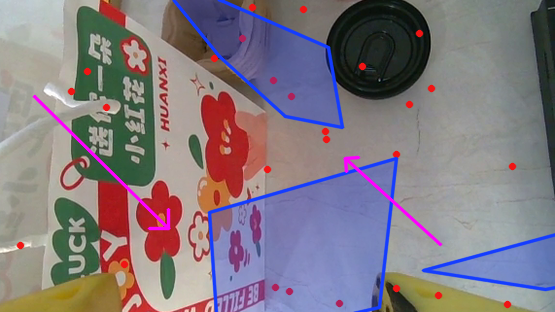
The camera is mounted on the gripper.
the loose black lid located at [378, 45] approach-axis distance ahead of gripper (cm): 29.7
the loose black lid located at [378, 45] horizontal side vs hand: right
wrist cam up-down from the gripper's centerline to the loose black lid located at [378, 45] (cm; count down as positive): -0.1
